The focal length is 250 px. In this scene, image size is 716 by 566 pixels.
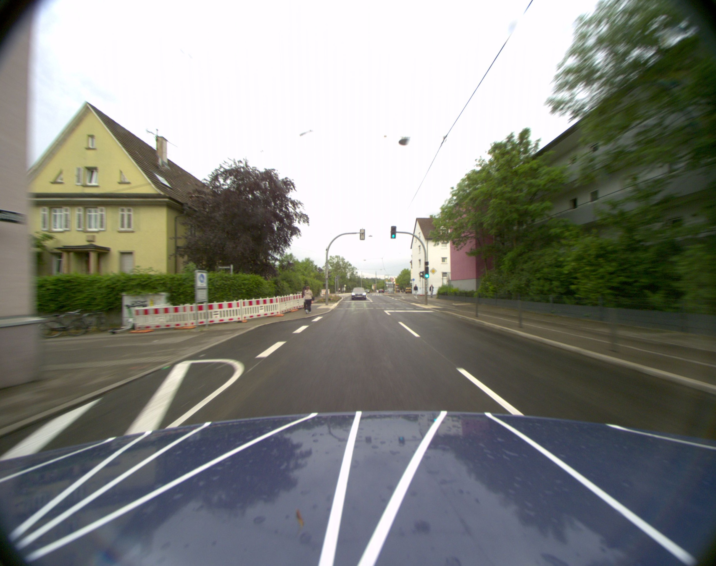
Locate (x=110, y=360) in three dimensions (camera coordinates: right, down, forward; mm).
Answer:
(-6784, 2030, 6854)

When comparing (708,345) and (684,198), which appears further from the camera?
(684,198)

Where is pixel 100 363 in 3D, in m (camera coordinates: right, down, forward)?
(-6.81, 2.03, 6.62)

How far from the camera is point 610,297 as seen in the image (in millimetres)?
11152

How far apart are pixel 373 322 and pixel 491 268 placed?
1621cm

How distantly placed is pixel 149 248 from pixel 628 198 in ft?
90.3

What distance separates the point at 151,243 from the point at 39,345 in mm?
15542

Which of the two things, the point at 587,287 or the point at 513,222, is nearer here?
the point at 587,287

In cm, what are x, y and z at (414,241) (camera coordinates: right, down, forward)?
(1146, -913, 5240)

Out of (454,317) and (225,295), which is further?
(225,295)

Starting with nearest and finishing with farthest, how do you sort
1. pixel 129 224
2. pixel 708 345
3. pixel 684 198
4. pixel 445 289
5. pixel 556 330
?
pixel 708 345 < pixel 556 330 < pixel 684 198 < pixel 129 224 < pixel 445 289

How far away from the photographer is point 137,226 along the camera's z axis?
677 inches

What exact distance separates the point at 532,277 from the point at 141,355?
17904 mm

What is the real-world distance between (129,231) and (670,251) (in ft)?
91.2

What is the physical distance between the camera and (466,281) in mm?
24828

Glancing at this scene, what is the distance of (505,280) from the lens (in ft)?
55.3

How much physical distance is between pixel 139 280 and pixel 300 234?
12.4 meters

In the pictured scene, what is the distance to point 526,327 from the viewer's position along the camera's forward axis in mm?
9535

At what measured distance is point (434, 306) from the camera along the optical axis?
1949cm

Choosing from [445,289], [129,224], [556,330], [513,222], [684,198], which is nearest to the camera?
[556,330]

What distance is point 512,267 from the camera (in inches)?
641

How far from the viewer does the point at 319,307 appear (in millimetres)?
19284

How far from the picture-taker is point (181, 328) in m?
11.0
